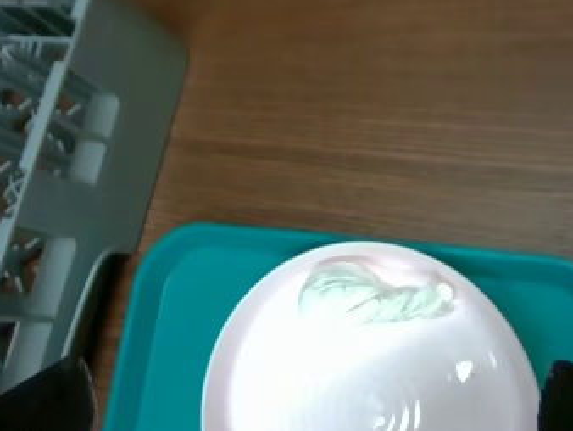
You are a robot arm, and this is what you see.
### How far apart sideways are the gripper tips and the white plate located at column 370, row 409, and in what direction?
3.1 centimetres right.

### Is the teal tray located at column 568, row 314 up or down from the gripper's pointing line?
Down.

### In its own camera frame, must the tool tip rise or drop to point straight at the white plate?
Down.

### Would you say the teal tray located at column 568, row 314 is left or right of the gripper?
Right.

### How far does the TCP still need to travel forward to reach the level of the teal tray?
16.8 centimetres.

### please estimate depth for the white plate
30.7 centimetres.

